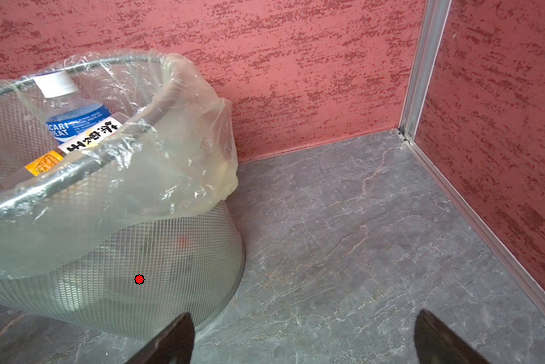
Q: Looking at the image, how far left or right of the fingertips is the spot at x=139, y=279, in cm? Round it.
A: left: 15 cm
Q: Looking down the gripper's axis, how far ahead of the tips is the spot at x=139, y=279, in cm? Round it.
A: 10 cm
